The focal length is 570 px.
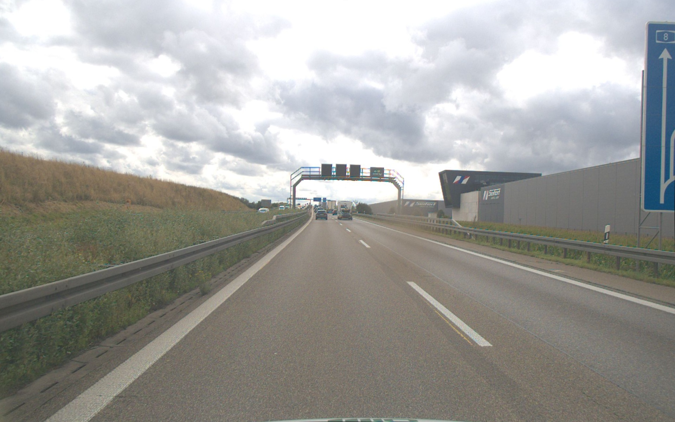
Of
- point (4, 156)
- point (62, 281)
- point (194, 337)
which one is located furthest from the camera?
point (4, 156)

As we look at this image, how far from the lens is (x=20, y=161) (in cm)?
5238

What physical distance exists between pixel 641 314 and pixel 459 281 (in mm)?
4534

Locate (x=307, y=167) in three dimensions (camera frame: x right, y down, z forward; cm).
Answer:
(-460, -487, 7296)

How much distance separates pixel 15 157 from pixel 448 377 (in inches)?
2274

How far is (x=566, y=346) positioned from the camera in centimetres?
669

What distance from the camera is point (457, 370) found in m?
5.59

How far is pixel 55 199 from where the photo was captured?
164 feet

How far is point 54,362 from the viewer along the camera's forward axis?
5.40m

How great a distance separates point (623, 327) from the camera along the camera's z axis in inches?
311

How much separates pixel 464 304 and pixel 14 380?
6.97 meters

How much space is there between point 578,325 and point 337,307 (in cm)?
362

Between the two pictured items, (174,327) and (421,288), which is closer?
(174,327)

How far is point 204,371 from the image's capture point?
5.50 meters

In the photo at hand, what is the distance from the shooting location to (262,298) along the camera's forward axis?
399 inches

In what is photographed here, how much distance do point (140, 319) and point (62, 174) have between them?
5789 centimetres

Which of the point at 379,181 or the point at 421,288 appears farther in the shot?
the point at 379,181

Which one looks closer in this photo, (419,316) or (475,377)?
(475,377)

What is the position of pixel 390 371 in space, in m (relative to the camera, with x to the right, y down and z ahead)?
(0.47, 1.55, 5.60)

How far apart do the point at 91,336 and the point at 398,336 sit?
11.8 ft

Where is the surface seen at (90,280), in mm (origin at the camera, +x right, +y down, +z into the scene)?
(-2745, 753, 6165)

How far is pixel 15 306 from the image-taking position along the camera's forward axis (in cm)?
477

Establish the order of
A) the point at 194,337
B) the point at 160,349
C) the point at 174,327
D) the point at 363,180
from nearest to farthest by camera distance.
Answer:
the point at 160,349 → the point at 194,337 → the point at 174,327 → the point at 363,180
